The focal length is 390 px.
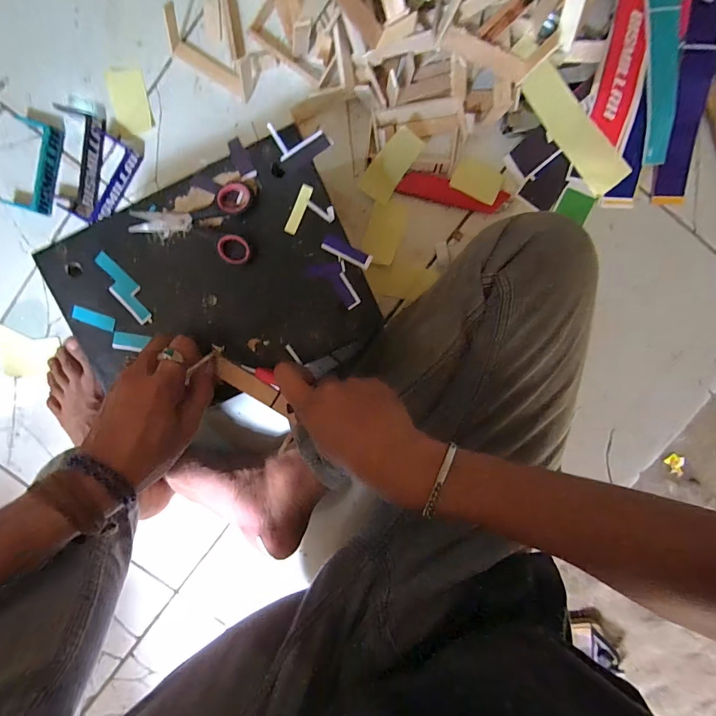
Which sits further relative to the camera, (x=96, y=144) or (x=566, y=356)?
(x=96, y=144)

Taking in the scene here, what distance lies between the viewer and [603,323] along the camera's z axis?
513mm

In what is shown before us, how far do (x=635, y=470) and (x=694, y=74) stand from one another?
0.473 metres

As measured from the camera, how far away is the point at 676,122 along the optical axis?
445mm

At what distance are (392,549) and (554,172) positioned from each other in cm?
46.5

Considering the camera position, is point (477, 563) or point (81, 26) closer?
point (477, 563)

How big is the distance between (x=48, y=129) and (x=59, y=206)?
0.087 meters

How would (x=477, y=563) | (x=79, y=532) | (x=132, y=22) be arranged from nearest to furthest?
(x=79, y=532)
(x=477, y=563)
(x=132, y=22)

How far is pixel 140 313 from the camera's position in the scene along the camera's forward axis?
37.0 centimetres

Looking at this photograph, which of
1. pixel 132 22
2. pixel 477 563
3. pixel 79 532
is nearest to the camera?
pixel 79 532

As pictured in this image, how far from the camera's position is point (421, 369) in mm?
419

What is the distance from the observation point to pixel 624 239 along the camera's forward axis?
0.489 meters

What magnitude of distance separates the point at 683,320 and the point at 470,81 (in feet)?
1.315

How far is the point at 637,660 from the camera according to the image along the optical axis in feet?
2.127

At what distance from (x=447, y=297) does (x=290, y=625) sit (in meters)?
0.337

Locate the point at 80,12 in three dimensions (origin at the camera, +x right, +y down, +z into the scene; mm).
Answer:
(-326, -405, 456)

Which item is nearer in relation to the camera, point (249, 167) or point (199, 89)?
point (249, 167)

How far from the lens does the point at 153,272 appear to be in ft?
1.203

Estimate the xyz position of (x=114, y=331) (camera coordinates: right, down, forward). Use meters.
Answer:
(-0.234, -0.026, 0.375)

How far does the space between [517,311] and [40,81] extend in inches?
24.40

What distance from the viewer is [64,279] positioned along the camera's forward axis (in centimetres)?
37.0

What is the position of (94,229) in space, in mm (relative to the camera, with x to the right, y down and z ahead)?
(-245, -119, 362)

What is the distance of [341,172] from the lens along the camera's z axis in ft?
1.584
